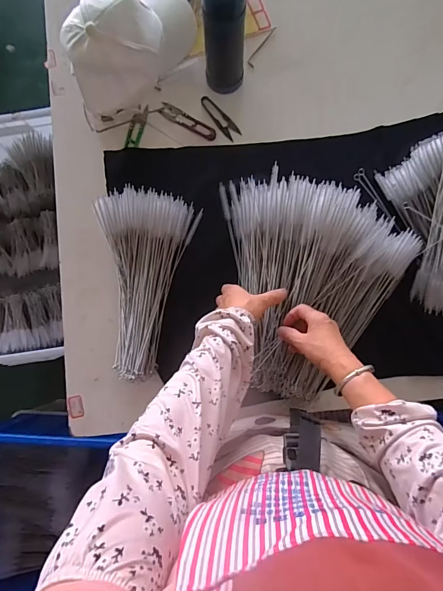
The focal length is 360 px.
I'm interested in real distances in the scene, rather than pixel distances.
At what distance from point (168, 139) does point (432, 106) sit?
1.624 ft

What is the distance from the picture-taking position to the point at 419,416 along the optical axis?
383 mm

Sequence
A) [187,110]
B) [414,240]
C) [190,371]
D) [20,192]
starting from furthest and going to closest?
[20,192] > [187,110] > [414,240] > [190,371]

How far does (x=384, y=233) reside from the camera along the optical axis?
574 millimetres

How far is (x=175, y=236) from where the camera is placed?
0.63 m

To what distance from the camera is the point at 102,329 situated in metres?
0.64

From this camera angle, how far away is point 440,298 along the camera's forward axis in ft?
1.92

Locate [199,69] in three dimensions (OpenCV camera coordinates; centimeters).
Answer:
(-4.0, -41.9, 67.5)

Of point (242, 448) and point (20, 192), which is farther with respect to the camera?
point (20, 192)

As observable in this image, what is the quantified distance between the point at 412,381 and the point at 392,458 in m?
0.29

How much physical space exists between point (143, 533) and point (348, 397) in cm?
28.9

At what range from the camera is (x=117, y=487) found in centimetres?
27.2

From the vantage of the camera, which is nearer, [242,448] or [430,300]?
[242,448]

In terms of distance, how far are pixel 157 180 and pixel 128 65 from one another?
0.19m

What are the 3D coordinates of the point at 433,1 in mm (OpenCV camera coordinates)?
(404, -560, 692)

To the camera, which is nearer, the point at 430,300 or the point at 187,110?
the point at 430,300

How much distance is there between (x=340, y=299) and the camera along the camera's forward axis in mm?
591

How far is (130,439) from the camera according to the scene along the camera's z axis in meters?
0.33

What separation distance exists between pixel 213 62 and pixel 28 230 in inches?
26.87

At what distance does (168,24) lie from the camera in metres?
0.68

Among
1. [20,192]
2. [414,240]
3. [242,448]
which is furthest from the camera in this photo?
[20,192]

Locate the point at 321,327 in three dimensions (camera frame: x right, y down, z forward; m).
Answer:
(0.140, 0.044, 0.508)

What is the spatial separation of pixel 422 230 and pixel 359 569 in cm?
53.6
